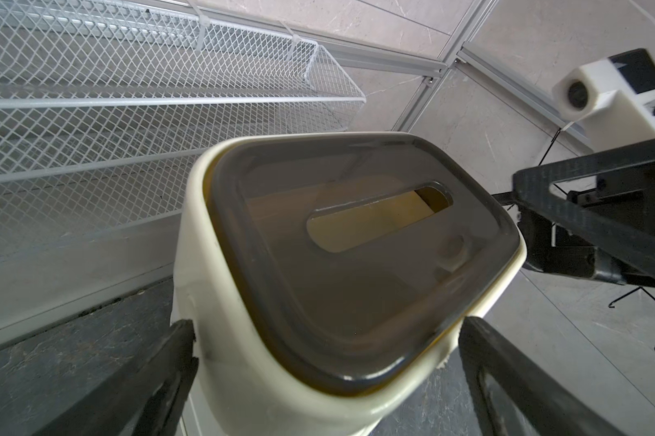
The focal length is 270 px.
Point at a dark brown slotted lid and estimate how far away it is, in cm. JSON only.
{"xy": [312, 220], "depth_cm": 12.1}
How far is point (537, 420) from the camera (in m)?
0.06
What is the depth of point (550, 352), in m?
0.63
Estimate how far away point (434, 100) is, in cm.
70.4
